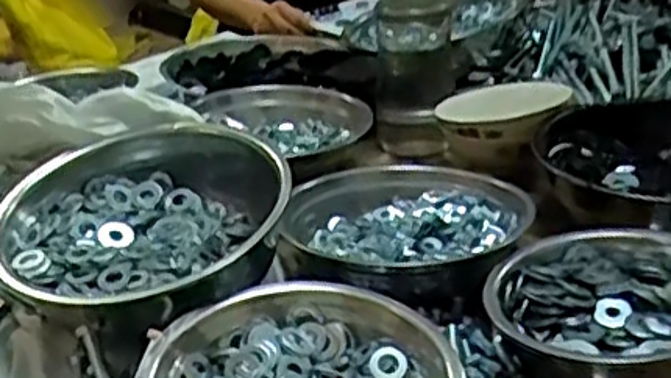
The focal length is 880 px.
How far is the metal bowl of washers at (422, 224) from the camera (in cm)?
78.3
